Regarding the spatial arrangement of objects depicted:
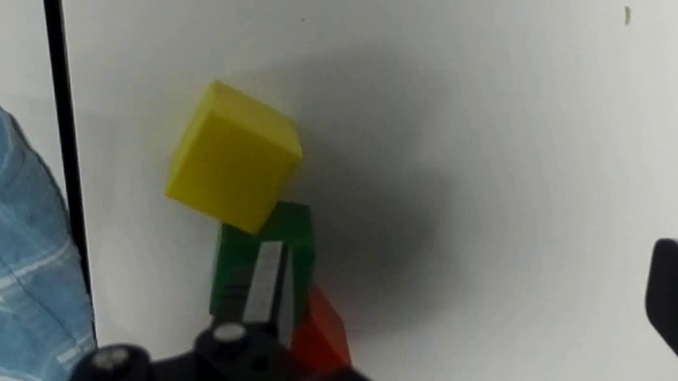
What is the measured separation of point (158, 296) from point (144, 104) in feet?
0.401

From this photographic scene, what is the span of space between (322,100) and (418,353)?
0.191 meters

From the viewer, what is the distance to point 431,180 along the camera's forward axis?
382 millimetres

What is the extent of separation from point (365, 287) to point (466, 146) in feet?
0.358

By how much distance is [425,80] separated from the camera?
0.354m

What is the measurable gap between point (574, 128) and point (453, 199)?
3.14 inches

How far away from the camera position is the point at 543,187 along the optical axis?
393 millimetres

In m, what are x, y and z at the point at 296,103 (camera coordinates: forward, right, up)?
(0.350, -0.022, 0.047)

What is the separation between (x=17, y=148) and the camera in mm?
324

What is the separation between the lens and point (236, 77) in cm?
34.0

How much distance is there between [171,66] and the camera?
1.092 feet

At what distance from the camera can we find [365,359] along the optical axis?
437mm

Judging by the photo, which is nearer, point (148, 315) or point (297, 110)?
point (297, 110)

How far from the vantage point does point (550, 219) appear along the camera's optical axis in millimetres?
405

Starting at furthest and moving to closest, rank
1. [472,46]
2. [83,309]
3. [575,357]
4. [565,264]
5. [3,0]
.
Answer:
[575,357] > [565,264] > [83,309] > [472,46] > [3,0]

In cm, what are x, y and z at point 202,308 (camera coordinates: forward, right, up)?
(40.3, -8.4, -7.3)

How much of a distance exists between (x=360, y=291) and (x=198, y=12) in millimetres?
194

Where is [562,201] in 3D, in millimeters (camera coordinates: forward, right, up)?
(399, 136, -6)

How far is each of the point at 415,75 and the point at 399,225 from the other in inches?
3.66

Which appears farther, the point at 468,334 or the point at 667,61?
the point at 468,334

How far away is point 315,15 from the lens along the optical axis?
331mm

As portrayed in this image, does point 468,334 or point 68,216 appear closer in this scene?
point 68,216

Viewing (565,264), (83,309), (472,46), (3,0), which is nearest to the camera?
(3,0)
